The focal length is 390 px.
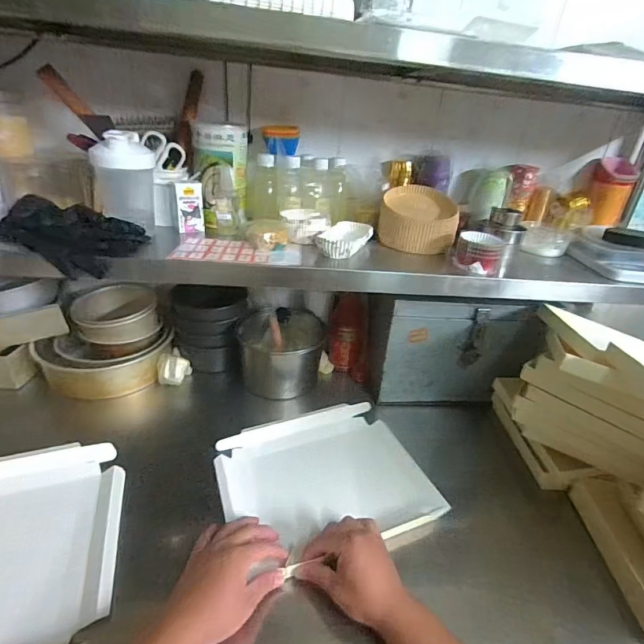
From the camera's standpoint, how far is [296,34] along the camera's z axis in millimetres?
718

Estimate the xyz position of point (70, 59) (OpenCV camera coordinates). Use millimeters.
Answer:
(-470, -492, 757)

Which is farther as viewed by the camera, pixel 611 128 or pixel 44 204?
pixel 611 128

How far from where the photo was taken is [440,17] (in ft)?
2.334

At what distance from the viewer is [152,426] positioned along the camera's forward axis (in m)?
0.868

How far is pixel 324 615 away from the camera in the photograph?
0.487 meters

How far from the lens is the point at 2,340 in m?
0.776

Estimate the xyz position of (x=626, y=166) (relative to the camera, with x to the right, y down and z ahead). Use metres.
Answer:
(0.666, -0.340, 0.825)

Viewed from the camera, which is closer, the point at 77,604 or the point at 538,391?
the point at 77,604

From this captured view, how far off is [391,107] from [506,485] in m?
0.761

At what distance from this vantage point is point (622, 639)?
1.562 feet

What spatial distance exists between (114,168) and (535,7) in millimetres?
808

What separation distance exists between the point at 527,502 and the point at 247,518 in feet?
1.561

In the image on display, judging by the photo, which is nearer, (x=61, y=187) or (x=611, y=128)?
(x=61, y=187)

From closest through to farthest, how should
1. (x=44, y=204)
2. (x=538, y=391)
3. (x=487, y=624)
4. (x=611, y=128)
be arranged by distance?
1. (x=487, y=624)
2. (x=538, y=391)
3. (x=44, y=204)
4. (x=611, y=128)

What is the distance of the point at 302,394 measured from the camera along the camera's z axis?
2.851 ft

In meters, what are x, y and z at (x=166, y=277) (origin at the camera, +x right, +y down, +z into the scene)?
(-0.312, -0.091, 0.810)

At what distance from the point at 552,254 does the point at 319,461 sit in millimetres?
622

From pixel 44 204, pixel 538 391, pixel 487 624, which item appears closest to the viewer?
pixel 487 624

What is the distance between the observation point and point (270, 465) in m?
0.678

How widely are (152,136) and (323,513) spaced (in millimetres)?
681

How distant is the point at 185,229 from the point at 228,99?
0.264 m

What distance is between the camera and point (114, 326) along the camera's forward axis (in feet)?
2.816
